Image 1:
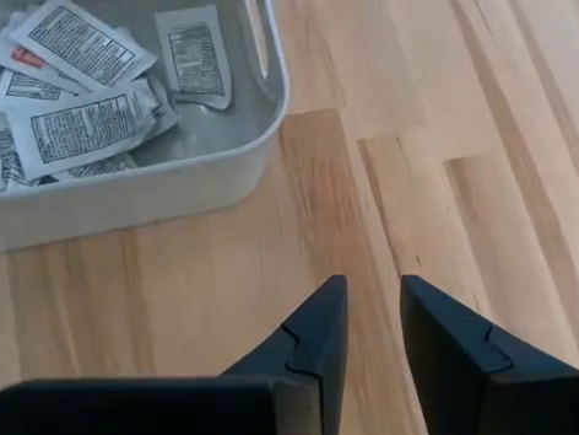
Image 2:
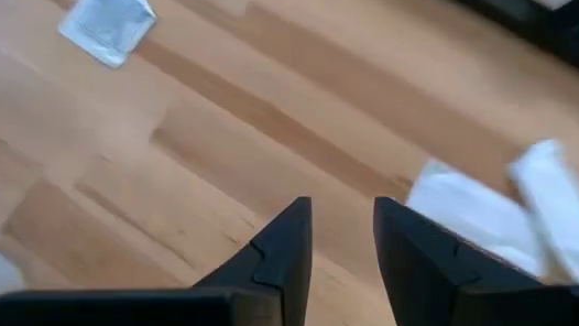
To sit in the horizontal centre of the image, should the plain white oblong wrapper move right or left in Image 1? Right.
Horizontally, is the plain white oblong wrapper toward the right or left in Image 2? Right.
